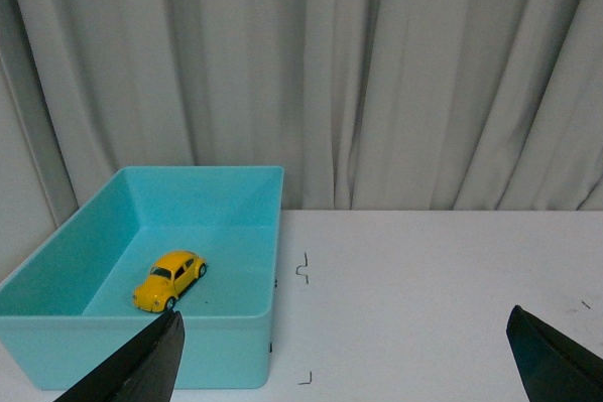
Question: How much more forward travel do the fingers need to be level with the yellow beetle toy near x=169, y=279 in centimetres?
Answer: ~28.5 centimeters

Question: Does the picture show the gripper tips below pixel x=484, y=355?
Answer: No

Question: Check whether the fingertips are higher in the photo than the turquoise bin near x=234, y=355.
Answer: Yes

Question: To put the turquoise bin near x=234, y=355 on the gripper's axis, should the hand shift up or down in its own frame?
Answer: Down

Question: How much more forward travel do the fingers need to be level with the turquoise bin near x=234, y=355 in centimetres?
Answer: ~17.4 centimeters

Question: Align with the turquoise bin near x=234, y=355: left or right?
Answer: Left

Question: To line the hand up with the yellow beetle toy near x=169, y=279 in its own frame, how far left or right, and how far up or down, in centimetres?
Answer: 15.8 centimeters to the left / 20.6 centimeters down

